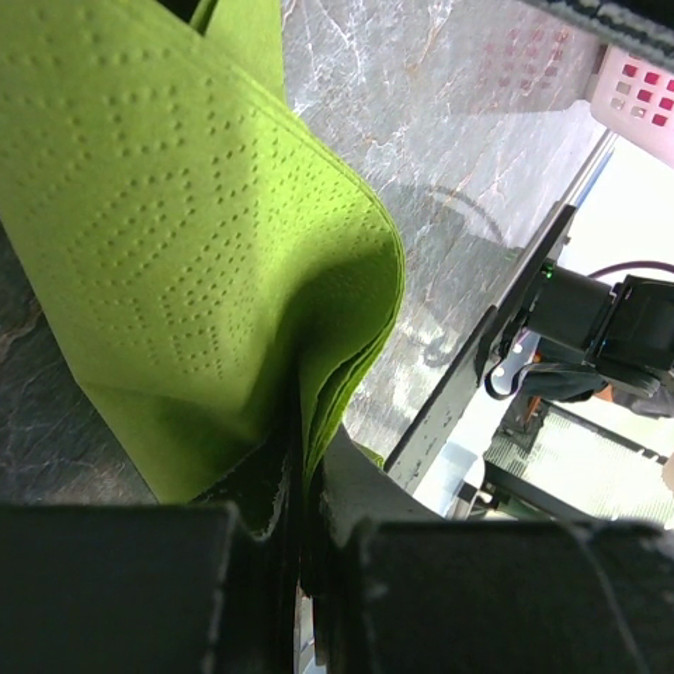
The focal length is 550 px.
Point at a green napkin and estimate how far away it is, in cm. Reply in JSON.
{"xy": [212, 266], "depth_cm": 8.4}
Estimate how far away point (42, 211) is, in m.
0.068
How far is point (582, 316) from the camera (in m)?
0.450
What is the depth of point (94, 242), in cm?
7.3
